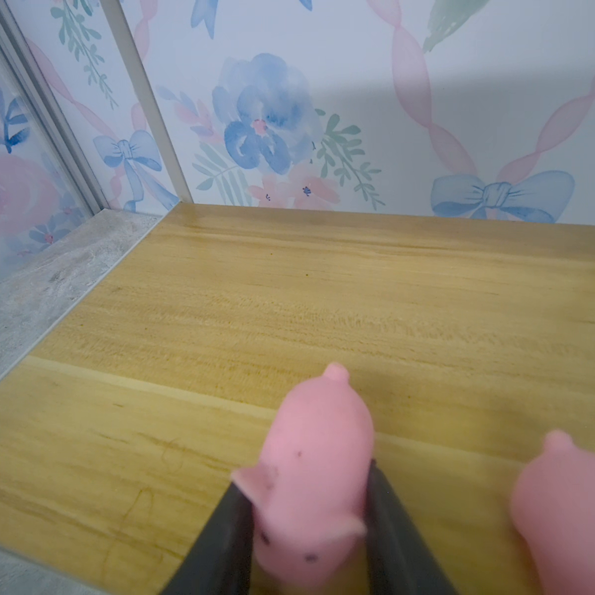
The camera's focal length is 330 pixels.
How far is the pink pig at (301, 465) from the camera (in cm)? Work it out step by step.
Real span: about 2.9 cm
Opposite edges: (265, 440), (363, 509)
Span in the image = sqrt((363 - 265)^2 + (509 - 440)^2) = 120 px
Depth = focal length * real span / span in the image = 330 * 2.9 / 120 = 8.0 cm
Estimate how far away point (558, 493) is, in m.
0.078
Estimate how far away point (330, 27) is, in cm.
35.2
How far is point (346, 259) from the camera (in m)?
0.186
